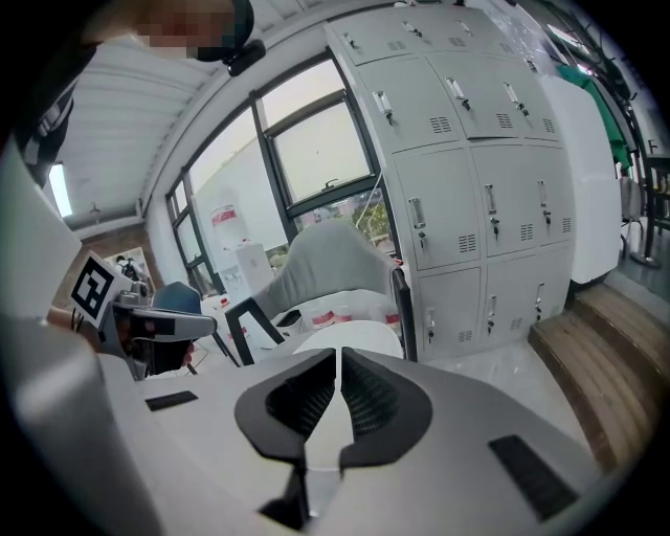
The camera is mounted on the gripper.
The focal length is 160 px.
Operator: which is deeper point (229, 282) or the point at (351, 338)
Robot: The more distant is point (229, 282).
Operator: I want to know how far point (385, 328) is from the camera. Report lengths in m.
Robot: Its depth is about 0.443 metres.
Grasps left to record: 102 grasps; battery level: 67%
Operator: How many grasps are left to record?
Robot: 102 grasps
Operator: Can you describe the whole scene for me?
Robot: A gripper with black jaws points into a bright room with a grey armchair and a white round surface in front of it. A bank of lockers stands near dark-framed windows, with a water dispenser to the left and wooden steps to the right. On the left there is another device carrying a black and white square marker, and part of a person shows at the top.
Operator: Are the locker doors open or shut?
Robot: They look shut.
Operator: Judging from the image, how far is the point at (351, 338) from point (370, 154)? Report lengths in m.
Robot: Around 1.317 metres, point to point.
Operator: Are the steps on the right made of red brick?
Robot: No, they look like brown wood.
